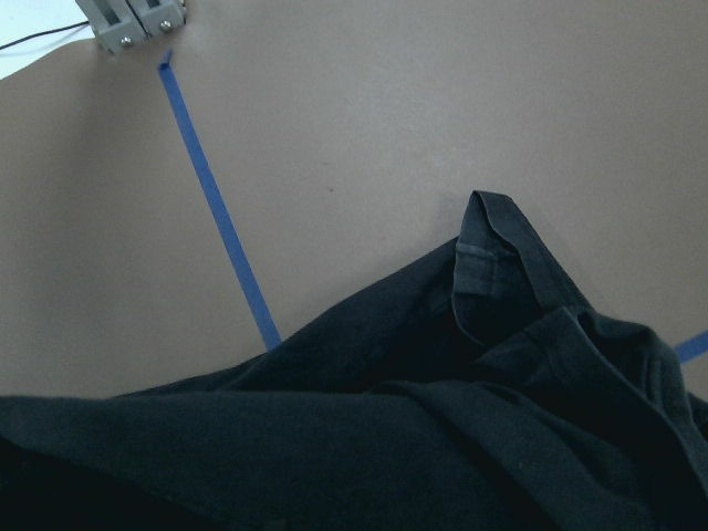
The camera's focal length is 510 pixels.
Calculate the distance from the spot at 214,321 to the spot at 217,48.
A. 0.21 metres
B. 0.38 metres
A
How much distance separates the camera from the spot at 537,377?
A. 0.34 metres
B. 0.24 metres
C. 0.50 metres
B
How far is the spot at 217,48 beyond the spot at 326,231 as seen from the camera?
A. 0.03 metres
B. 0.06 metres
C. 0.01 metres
B
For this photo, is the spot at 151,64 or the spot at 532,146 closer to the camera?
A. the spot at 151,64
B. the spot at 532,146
B
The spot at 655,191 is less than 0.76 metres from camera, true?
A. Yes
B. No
A
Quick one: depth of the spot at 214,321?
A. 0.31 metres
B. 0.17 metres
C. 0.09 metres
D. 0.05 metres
A
